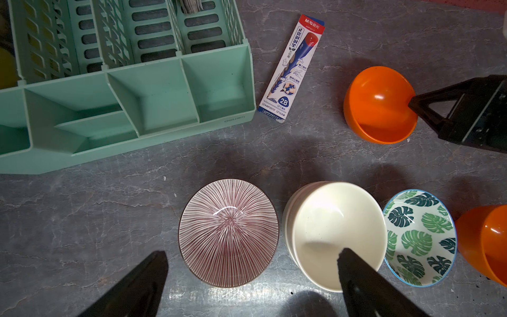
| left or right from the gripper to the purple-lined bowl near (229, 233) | Left. |
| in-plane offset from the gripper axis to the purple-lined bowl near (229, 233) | 1in to the left and 4in down. |
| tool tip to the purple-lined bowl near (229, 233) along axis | 4in. |
